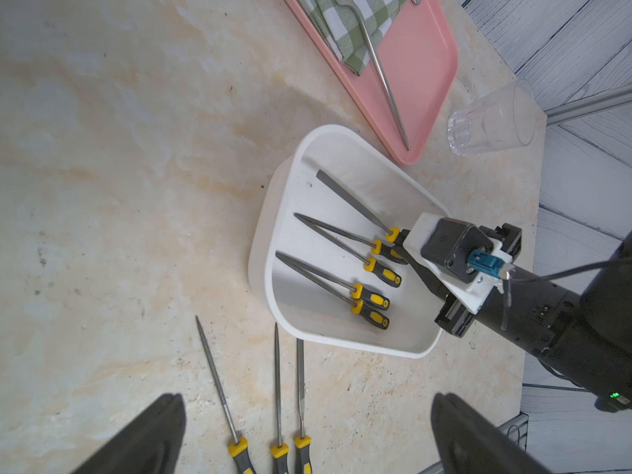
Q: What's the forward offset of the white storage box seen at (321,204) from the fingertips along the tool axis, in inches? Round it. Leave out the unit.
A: 8
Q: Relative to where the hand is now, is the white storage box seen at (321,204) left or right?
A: right
